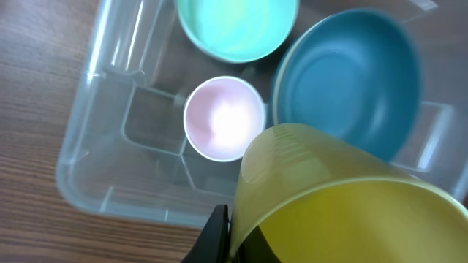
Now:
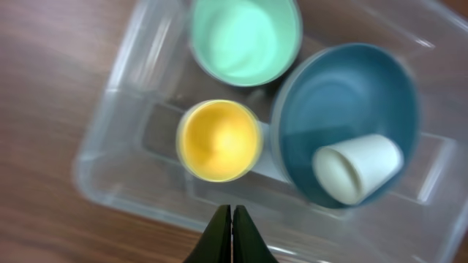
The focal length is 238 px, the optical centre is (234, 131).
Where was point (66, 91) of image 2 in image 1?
[31, 81]
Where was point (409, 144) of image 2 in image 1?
[410, 114]
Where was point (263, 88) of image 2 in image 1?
[255, 64]
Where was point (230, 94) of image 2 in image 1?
[225, 72]
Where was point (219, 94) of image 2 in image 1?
[213, 73]
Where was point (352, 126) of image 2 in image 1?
[351, 99]
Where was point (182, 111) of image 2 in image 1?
[172, 96]
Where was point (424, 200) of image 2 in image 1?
[424, 167]
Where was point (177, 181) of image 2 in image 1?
[172, 173]
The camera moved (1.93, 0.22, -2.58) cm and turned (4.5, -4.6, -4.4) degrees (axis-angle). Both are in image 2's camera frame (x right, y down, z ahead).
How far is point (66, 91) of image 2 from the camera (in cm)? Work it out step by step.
In image 1: (31, 81)
Lens distortion: small
Without the rotation = (31, 81) rotated by (-4.5, 4.6, 4.4) degrees = (68, 89)
Parallax in x = 68 − 66 = 2 px, too small to triangulate
Depth ≈ 29.0 cm
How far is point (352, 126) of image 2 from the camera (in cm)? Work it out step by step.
In image 1: (351, 99)
Lens distortion: small
Without the rotation = (351, 99) rotated by (-4.5, 4.6, 4.4) degrees = (376, 127)
Parallax in x = 376 − 352 = 24 px
Pixels from centre = 376 − 234 = 142 px
Depth = (focal length × move right − pixels from centre × move ahead) ÷ parallax = (238 × 1.93 − 142 × (-2.58)) ÷ 24 = (459.34 − (-366.36)) ÷ 24 = 825.7 ÷ 24 = 34.4 cm
